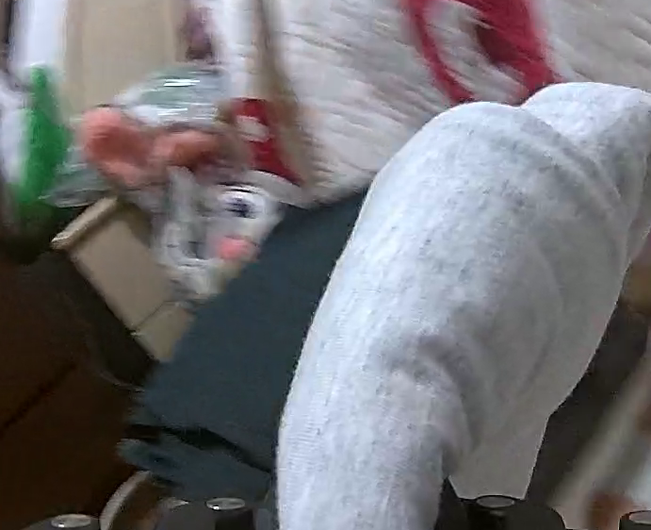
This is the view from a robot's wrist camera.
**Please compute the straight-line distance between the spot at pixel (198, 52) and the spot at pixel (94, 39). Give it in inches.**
My estimate is 10.3 in.

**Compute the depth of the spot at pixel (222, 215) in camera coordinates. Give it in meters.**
It's roughly 0.824 m from the lens.

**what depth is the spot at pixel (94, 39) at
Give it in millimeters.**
That's 1188 mm.

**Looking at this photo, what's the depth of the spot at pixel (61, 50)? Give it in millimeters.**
Maybe 1172 mm.

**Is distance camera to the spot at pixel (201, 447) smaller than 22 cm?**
No

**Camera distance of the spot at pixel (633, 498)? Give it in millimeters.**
442 mm from the camera.

